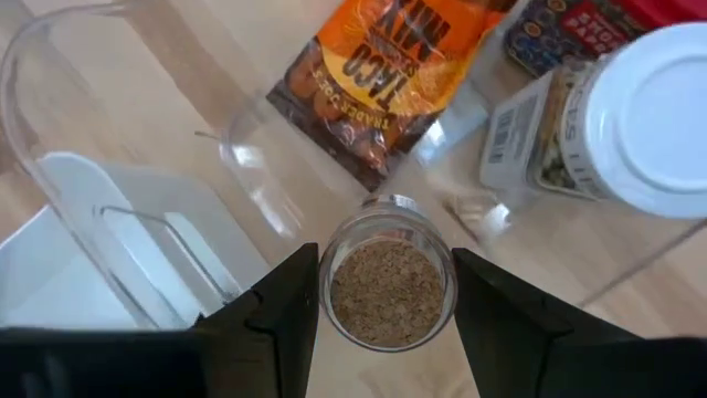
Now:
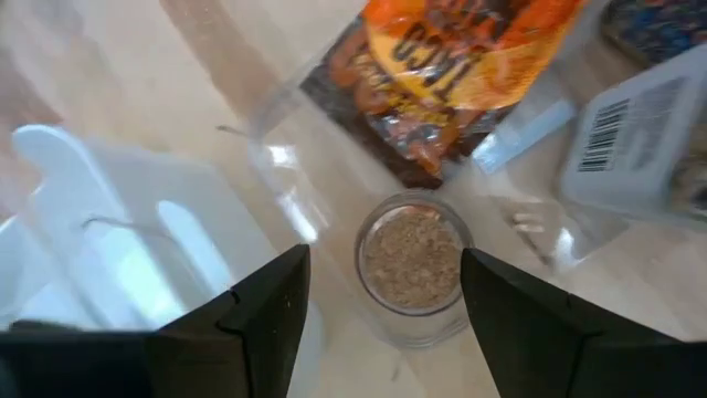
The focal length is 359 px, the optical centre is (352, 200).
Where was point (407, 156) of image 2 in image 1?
[357, 154]
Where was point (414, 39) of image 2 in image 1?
[360, 58]
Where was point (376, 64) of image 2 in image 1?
[330, 78]
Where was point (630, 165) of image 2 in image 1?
[512, 157]
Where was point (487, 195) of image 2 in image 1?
[424, 184]
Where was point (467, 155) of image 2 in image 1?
[406, 152]
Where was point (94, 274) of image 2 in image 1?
[79, 271]
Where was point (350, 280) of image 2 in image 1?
hidden
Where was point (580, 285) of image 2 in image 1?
[499, 253]
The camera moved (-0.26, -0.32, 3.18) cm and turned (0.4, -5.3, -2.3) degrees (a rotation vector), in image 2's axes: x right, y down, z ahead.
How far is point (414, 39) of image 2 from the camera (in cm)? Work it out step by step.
In image 1: (360, 58)
Lens distortion: small
Without the rotation = (360, 58) rotated by (-0.4, 5.3, 2.3) degrees = (399, 61)
Disparity in y = 61 - 39 = 22 px
Pixels from centre = 61 - 200 = -139 px
Depth = (focal length * move down - pixels from centre * move ahead) / disparity = (359 * (-0.32) - (-139) * 3.18) / 22 = (-114.88 - (-442.02)) / 22 = 327.14 / 22 = 14.9 cm
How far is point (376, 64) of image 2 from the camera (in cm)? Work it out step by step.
In image 1: (330, 78)
Lens distortion: small
Without the rotation = (330, 78) rotated by (-0.4, 5.3, 2.3) degrees = (368, 81)
Disparity in y = 81 - 64 = 17 px
Pixels from centre = 81 - 200 = -119 px
Depth = (focal length * move down - pixels from centre * move ahead) / disparity = (359 * (-0.32) - (-119) * 3.18) / 17 = (-114.88 - (-378.42)) / 17 = 263.54 / 17 = 15.5 cm
